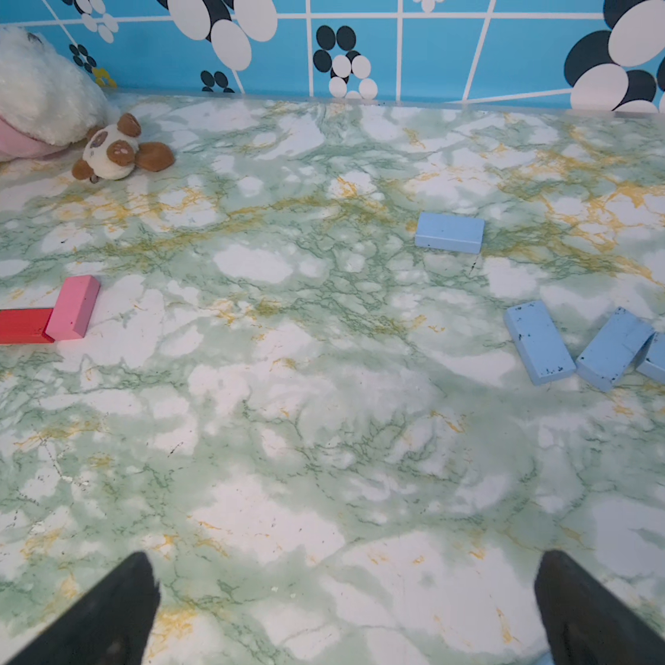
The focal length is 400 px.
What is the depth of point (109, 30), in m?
0.548
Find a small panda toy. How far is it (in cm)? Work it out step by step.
Location: (114, 154)
Opposite edges: (114, 124), (125, 176)
Span in the image = √((125 - 114)² + (176 - 124)²) = 53 px
Physical span ≈ 5.9 cm
Distance = focal length · physical span / span in the image = 400 · 5.9 / 53 = 44.5 cm
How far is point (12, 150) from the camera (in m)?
0.467
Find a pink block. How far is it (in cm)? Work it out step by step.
Location: (67, 327)
Opposite edges: (62, 339), (85, 276)
Span in the image = √((85 - 62)² + (339 - 276)²) = 67 px
Physical span ≈ 6.3 cm
Distance = focal length · physical span / span in the image = 400 · 6.3 / 67 = 37.6 cm
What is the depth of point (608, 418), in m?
0.290
